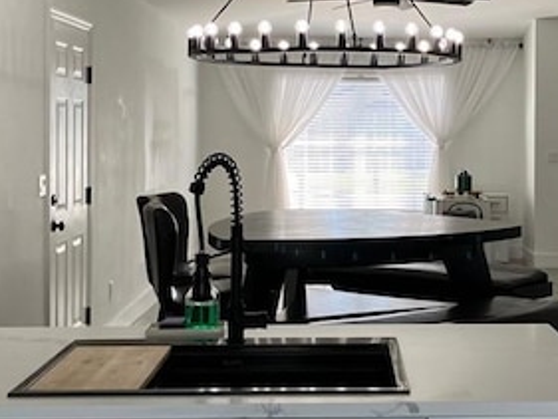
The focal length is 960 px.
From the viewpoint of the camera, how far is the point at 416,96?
10833 millimetres

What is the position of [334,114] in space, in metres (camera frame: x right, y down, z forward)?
(0.65, -1.10, 11.01)

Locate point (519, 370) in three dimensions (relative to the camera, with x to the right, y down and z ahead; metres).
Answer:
(0.50, 0.33, 1.96)

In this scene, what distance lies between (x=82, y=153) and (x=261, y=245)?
7.80 ft

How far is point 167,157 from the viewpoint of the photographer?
9302 mm

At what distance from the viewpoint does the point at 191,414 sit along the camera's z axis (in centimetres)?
176

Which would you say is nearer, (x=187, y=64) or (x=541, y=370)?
(x=541, y=370)

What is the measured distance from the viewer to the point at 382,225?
498 cm

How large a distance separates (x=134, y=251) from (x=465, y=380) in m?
6.13

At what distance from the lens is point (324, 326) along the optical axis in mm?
2627

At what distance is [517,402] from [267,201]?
367 inches

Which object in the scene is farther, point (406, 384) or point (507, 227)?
point (507, 227)

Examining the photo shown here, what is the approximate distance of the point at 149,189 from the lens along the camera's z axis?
8.54m

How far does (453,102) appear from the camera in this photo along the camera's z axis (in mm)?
10771

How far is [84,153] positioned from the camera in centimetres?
635

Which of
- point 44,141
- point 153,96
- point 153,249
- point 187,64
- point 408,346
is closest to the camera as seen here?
point 408,346

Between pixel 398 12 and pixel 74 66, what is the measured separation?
11.9 feet

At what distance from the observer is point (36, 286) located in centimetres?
536

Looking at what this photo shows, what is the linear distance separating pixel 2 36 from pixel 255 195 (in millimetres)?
6416

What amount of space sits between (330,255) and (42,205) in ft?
6.43

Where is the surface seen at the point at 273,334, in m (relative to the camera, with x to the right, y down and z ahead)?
(-0.01, 0.30, 2.32)

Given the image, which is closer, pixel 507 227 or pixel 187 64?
pixel 507 227

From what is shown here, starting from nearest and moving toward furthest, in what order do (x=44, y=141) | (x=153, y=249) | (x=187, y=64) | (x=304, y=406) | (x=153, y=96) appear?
(x=304, y=406)
(x=153, y=249)
(x=44, y=141)
(x=153, y=96)
(x=187, y=64)
